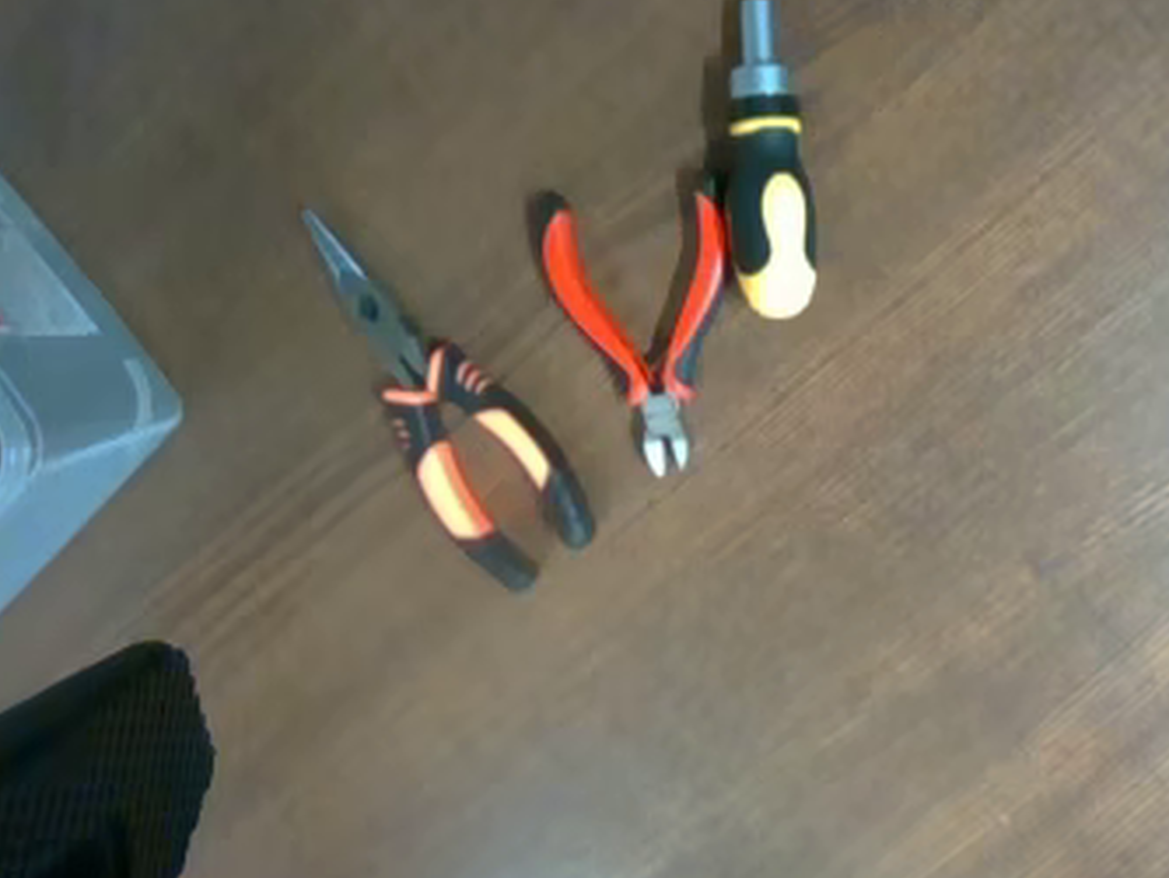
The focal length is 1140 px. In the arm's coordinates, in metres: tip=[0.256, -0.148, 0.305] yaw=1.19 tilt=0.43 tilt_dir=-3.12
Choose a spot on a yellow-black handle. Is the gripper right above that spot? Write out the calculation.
Yellow-black handle: at (771, 190)
Where the gripper would land: (911, 363)
Offset right in the picture: about -0.047 m
Offset up in the picture: about 0.060 m
Picture right, in the arm's axes = (cos(yaw), sin(yaw)) = (cos(1.19), sin(1.19)) = (0.372, 0.928)
Picture up, in the arm's axes = (-sin(yaw), cos(yaw)) = (-0.928, 0.372)
Move = offset right * picture right + offset up * picture up = -0.047 * (0.372, 0.928) + 0.060 * (-0.928, 0.372) = (-0.073, -0.021) m
Target = tip + move = (0.256, -0.148) + (-0.073, -0.021) = (0.183, -0.169) m
Distance to move = sqrt((-0.073)^2 + (-0.021)^2) = 0.076 m
Lined up (within 0.02 m)? 0.076 >= 0.02, so no
